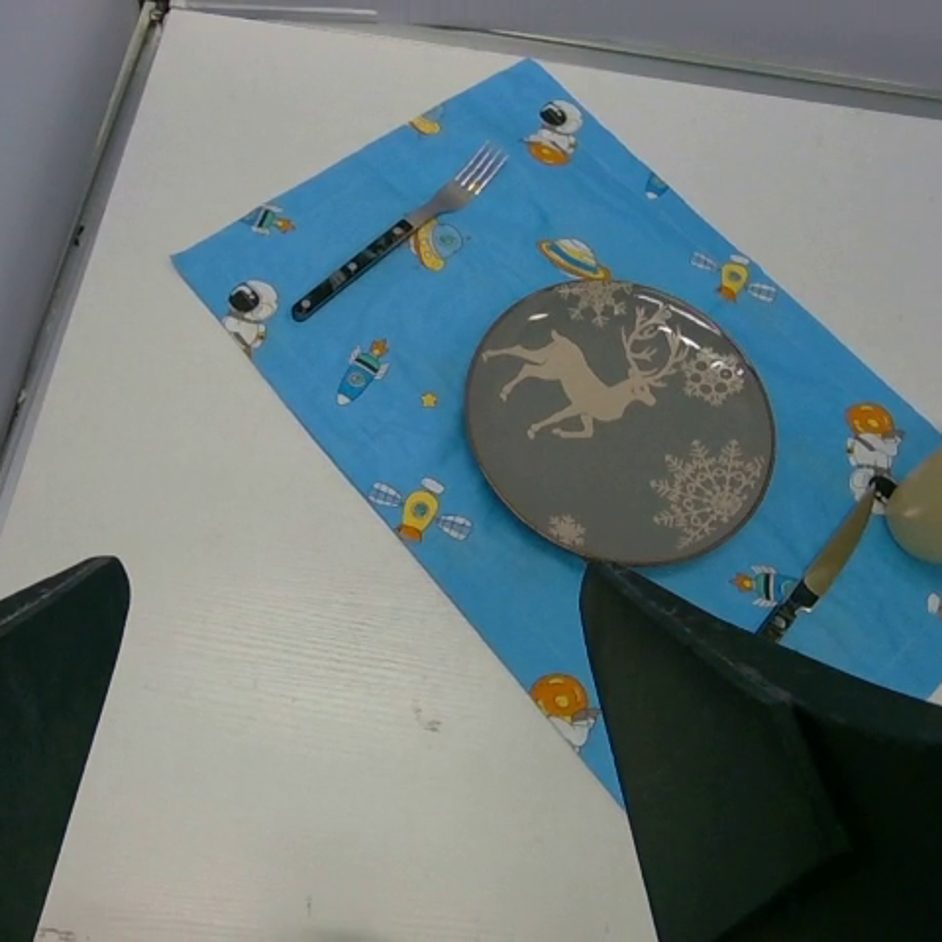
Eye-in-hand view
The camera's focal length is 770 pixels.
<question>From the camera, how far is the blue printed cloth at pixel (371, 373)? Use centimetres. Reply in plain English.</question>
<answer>The depth is 53 cm.</answer>
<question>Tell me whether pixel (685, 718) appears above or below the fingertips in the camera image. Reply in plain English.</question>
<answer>In the camera image, pixel (685, 718) is below the fingertips.</answer>
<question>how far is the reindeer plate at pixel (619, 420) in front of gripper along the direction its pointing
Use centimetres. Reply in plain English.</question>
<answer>I'd say 29 cm.</answer>
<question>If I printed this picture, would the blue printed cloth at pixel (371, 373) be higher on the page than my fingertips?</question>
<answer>Yes.</answer>
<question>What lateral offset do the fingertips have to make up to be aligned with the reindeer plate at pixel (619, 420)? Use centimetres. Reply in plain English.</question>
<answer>Best guess: 17 cm to the right.</answer>
